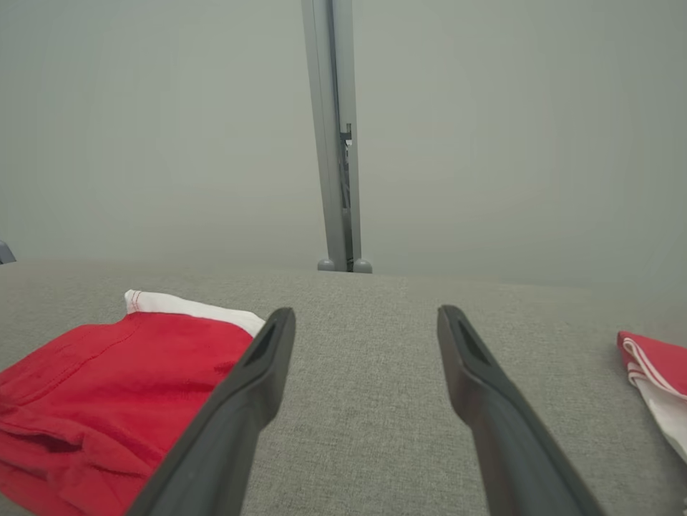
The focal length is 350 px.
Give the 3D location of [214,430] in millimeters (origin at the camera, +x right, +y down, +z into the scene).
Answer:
(-24, 32, 64)

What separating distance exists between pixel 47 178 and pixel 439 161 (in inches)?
34.75

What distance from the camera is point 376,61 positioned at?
573 mm

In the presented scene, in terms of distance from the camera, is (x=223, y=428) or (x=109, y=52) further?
(x=109, y=52)

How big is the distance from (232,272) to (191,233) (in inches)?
16.29

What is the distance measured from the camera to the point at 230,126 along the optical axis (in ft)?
2.22

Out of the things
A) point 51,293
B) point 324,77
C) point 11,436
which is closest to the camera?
point 11,436

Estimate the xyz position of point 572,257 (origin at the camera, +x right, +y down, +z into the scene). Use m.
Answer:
(0.408, -0.001, 0.608)

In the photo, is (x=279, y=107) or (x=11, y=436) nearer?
(x=11, y=436)

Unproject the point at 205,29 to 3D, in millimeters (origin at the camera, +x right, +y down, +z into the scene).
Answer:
(-227, -374, 612)

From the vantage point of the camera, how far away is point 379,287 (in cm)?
39.9

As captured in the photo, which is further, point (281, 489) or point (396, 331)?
point (396, 331)

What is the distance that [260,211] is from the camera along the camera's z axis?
739mm

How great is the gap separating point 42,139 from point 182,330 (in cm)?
83.1

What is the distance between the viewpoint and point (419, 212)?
0.66 meters

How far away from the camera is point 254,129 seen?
667 mm

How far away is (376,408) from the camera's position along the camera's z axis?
23.1 centimetres

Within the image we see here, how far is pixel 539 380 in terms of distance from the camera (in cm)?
24.6

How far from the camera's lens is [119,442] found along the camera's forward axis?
0.18 metres

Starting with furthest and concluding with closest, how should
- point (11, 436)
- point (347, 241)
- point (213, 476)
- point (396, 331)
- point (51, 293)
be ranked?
point (347, 241), point (51, 293), point (396, 331), point (11, 436), point (213, 476)

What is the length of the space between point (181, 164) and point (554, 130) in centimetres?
67.8

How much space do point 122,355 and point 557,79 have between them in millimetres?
624

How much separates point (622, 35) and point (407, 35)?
0.962ft
